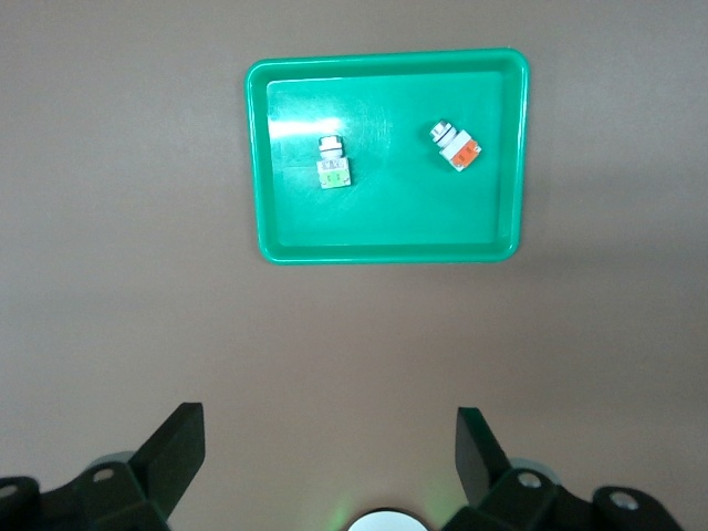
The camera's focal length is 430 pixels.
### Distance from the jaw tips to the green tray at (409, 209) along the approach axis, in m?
0.414 m ahead.

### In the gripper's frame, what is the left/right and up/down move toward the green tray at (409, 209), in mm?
The gripper should go 79 mm to the right and 106 mm up.

